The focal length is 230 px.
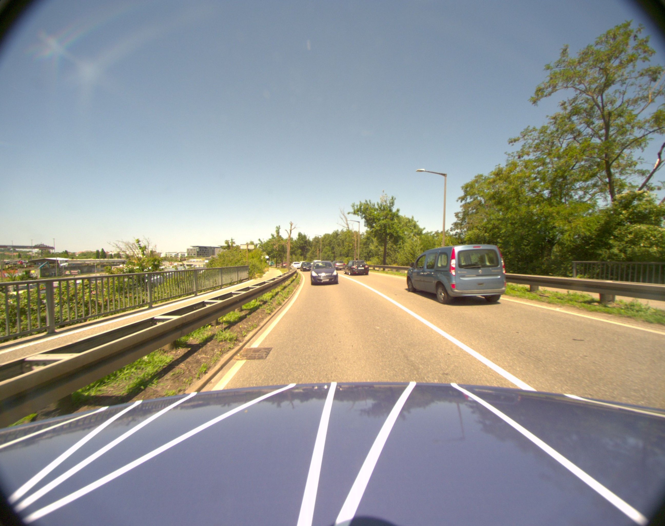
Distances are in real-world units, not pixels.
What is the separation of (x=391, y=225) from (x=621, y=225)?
15.6 m

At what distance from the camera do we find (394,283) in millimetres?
14424

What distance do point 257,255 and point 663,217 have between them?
2504 cm

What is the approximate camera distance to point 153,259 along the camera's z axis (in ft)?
45.1

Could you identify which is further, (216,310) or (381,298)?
(381,298)

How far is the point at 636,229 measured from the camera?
8378 mm

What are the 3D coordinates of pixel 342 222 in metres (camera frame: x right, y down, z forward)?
(1.43, -6.89, 37.21)

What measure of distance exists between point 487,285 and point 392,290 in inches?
227

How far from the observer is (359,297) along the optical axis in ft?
32.0

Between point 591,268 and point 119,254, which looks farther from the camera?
point 119,254

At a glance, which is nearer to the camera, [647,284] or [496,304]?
[496,304]

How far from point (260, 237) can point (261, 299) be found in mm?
62844

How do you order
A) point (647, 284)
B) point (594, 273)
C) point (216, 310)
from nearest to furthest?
point (216, 310) → point (647, 284) → point (594, 273)

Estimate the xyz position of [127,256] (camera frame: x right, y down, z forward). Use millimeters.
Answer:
(-12195, -517, 13818)

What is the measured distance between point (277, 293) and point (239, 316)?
13.2 feet

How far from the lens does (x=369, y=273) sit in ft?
66.6

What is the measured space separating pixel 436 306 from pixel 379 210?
63.6 ft

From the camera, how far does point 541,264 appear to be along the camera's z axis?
12.1 meters

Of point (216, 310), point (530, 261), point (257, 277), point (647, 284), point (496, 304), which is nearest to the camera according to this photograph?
point (216, 310)

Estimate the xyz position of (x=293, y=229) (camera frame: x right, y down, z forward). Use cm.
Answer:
(-413, -368, 2410)

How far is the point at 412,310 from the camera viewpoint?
23.2 feet

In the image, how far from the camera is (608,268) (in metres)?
9.04

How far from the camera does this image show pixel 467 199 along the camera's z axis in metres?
33.6
